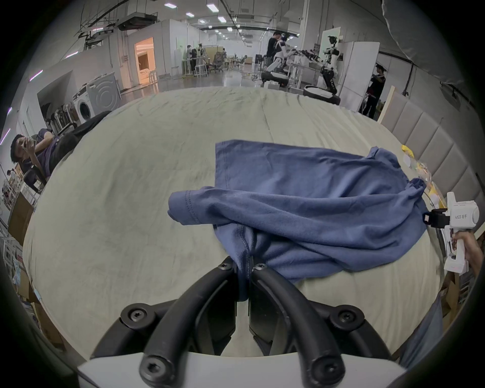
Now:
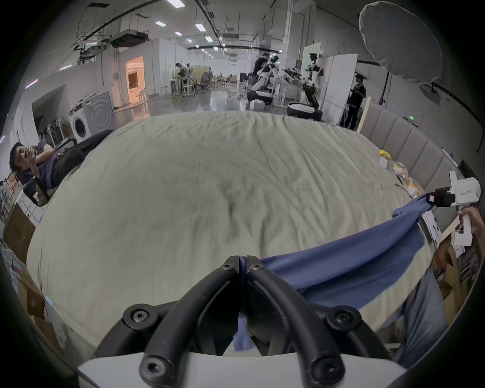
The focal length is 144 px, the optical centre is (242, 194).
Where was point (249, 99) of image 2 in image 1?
[263, 80]
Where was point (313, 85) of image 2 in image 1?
[331, 69]
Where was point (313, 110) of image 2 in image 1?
[331, 95]
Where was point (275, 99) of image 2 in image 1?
[291, 82]
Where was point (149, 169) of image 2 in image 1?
[129, 150]
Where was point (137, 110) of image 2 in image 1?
[147, 90]
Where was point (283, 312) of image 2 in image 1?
on the gripper
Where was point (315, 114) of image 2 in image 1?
[333, 99]
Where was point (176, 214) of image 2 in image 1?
[141, 209]
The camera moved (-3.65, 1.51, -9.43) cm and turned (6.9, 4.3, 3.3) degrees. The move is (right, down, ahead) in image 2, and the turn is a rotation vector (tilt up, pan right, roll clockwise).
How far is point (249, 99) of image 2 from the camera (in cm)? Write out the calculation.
In image 1: (263, 80)
Lens distortion: too large to triangulate
Depth by eye ≈ 328.8 cm
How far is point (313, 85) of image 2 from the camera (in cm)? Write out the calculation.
In image 1: (331, 69)
Lens distortion: too large to triangulate
Depth by eye ≈ 197.5 cm
